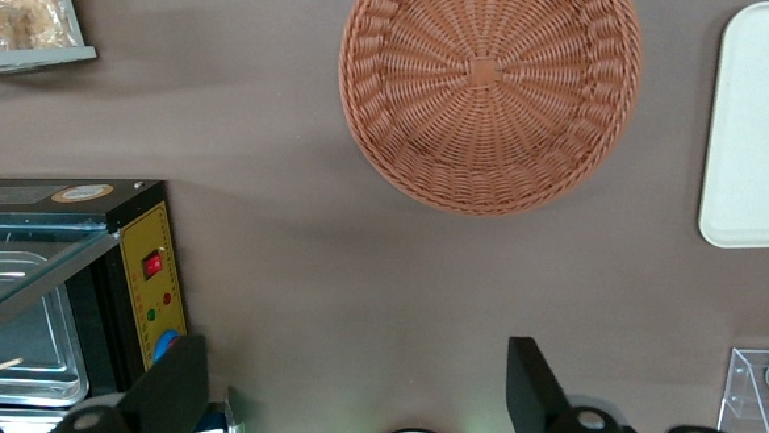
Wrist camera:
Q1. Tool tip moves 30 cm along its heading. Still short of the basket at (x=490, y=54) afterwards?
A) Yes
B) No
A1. A) Yes

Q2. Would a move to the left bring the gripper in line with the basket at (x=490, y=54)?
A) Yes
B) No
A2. B) No

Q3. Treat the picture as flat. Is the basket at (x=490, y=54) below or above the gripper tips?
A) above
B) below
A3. A) above

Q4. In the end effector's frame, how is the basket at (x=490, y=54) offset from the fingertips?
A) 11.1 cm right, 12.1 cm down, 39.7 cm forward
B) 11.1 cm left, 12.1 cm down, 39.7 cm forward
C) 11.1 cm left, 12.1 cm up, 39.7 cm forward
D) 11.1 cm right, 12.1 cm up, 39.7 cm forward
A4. D) 11.1 cm right, 12.1 cm up, 39.7 cm forward

